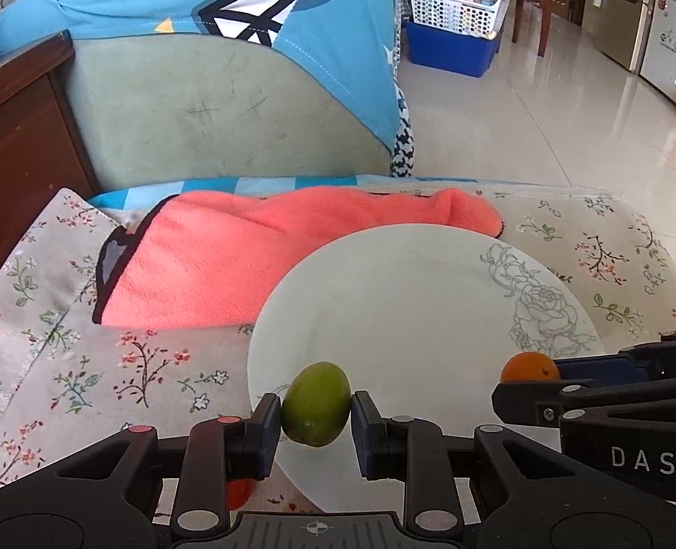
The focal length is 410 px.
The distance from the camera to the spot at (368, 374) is 20.9 cm.
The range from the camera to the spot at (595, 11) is 226.9 cm.
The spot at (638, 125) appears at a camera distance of 133.9 cm.
